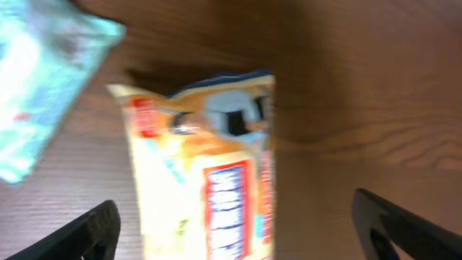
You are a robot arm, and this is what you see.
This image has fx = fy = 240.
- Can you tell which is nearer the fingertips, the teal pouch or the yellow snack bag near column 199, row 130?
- the yellow snack bag
